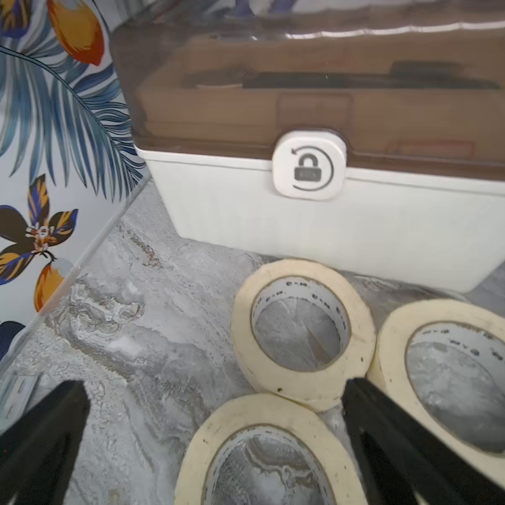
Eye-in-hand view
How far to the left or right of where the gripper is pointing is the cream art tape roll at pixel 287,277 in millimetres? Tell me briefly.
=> From here, 68 millimeters right.
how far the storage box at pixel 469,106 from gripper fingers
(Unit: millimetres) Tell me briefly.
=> 199 millimeters away.
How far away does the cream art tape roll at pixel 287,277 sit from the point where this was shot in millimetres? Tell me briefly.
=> Somewhere near 265 millimeters.
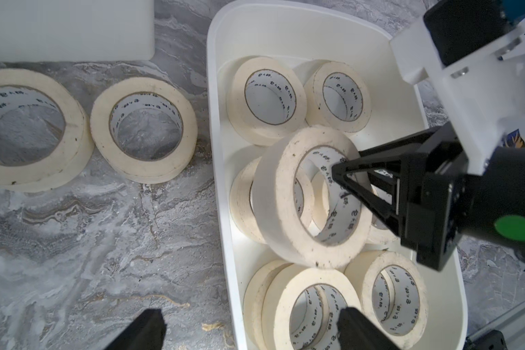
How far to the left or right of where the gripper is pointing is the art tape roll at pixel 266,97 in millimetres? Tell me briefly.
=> From here, 25 millimeters right.
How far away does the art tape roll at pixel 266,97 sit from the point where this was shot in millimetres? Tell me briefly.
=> Somewhere near 365 millimeters.
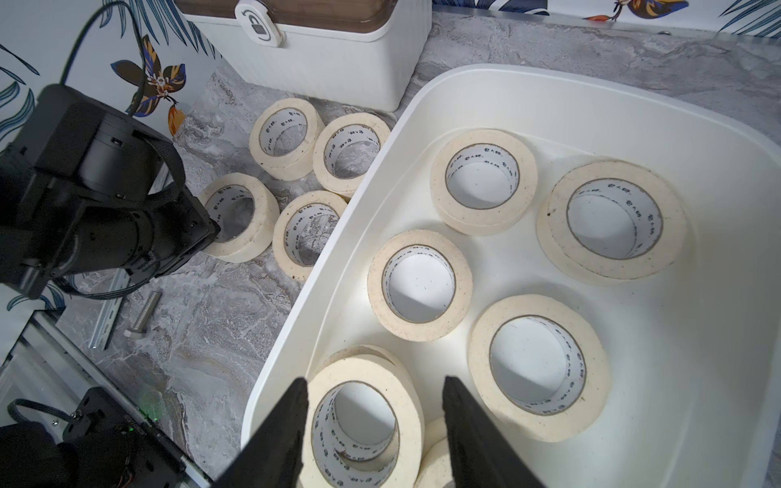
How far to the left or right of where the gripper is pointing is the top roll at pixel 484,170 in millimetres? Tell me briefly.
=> From here, 138 millimeters right.
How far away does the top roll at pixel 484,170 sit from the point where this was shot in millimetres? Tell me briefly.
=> Somewhere near 363 millimeters.
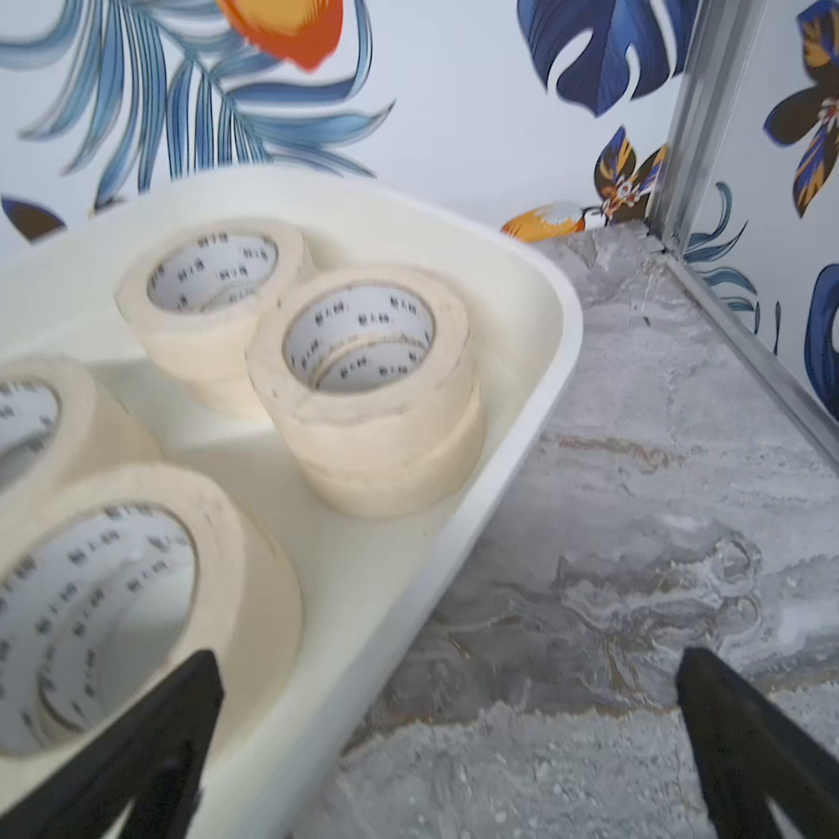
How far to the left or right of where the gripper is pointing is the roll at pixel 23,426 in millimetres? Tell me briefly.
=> From here, 215 millimeters left.
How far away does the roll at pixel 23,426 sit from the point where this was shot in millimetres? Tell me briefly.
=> Somewhere near 232 millimeters.
